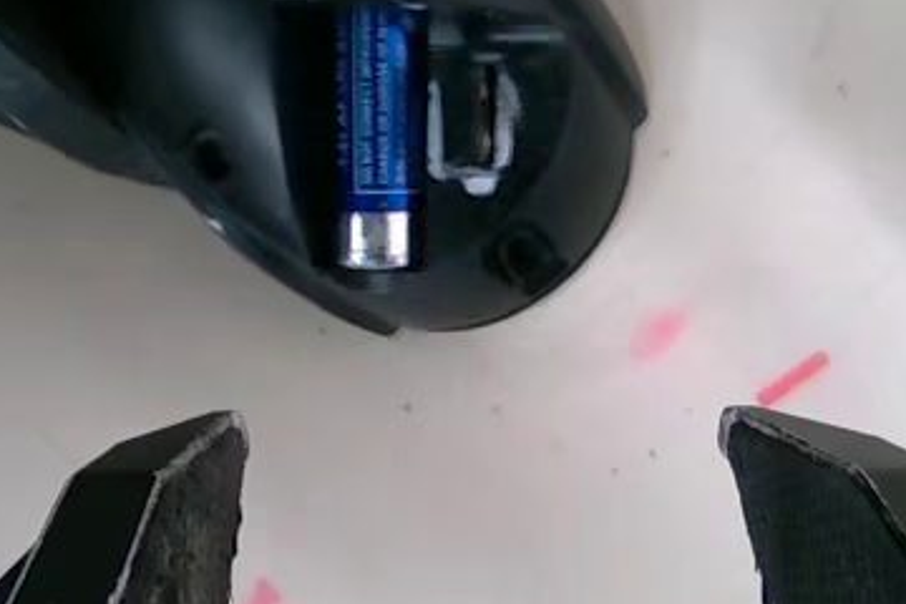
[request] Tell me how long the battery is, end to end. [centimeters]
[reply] 3.5 centimeters
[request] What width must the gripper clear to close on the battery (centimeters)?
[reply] 1.2 centimeters
